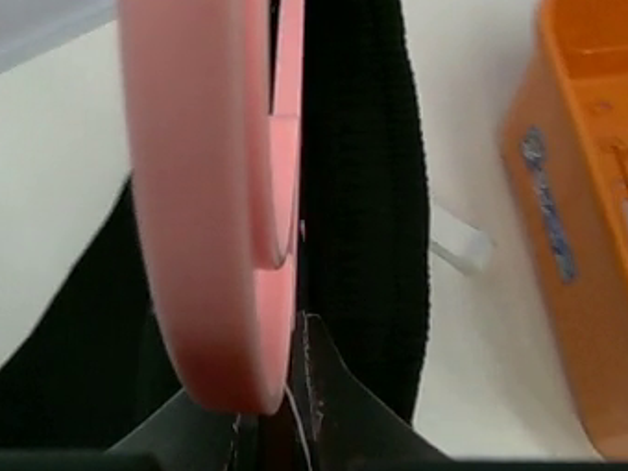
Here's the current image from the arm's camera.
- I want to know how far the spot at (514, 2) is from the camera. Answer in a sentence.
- The depth of the spot at (514, 2) is 712 millimeters.
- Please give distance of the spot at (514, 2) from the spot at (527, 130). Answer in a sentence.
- The distance separating the spot at (514, 2) and the spot at (527, 130) is roughly 220 millimeters.
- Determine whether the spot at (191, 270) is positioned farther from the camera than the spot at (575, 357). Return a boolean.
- false
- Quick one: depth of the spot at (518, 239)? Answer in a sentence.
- The distance between the lens and the spot at (518, 239) is 611 millimeters.
